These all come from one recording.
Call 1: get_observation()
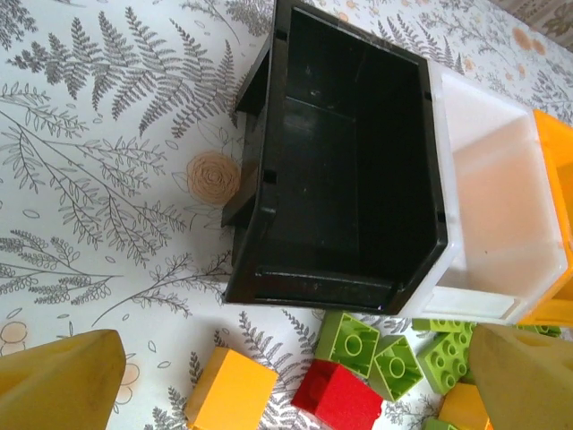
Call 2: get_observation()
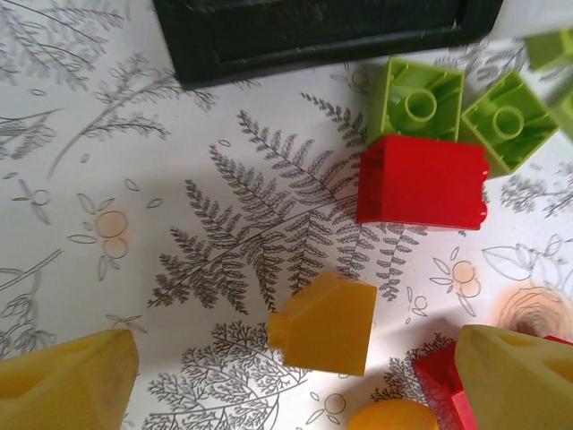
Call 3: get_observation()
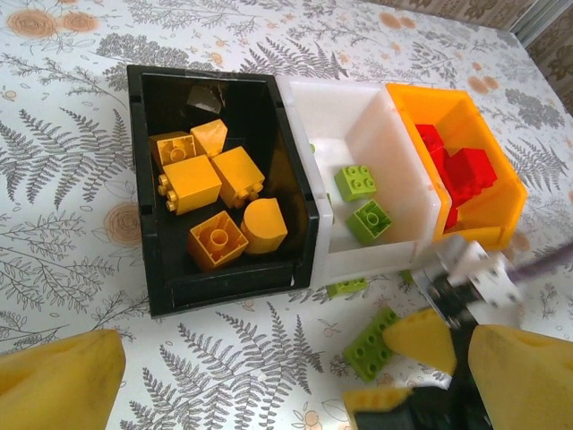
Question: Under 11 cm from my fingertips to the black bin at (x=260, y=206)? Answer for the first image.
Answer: yes

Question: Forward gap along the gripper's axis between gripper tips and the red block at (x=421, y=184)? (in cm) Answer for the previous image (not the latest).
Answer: 4.9 cm

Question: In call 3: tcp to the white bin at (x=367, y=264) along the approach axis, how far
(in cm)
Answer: 18.2 cm

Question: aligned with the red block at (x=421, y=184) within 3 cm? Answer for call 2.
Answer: no

